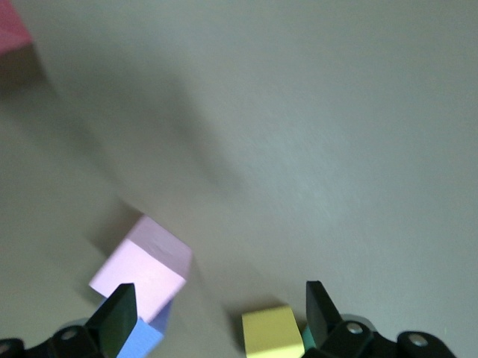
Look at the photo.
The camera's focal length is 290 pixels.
how far do I still have to push forward to be even with the pink block seen at x=142, y=268
Give it in cm.
around 8.2 cm
how far is the pink block seen at x=142, y=268 off the gripper centerline, left or right in cm?
left by 7.3 cm
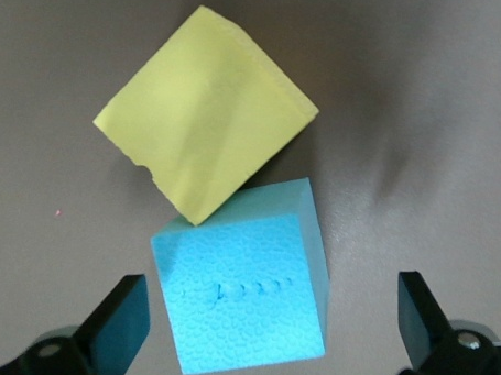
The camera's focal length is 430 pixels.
how far is the light blue cube seen at x=243, y=291 off the gripper centerline, left or right in cm?
left by 1.2 cm
